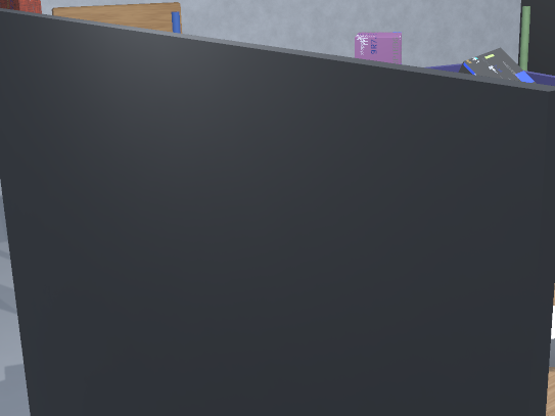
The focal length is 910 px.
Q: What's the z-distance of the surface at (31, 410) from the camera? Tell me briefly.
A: The depth of the surface at (31, 410) is 1.453 metres.
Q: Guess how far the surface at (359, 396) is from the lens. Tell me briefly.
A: Seen from the camera, the surface at (359, 396) lies at a depth of 0.770 metres.
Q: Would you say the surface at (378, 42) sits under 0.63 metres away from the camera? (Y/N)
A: N
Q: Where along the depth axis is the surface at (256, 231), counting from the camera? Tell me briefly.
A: The surface at (256, 231) has a depth from the camera of 0.846 metres.
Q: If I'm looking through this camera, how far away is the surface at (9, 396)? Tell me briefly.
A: The camera sees the surface at (9, 396) at a depth of 2.268 metres.
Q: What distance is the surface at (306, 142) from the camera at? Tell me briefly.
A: The range from the camera to the surface at (306, 142) is 0.760 metres.
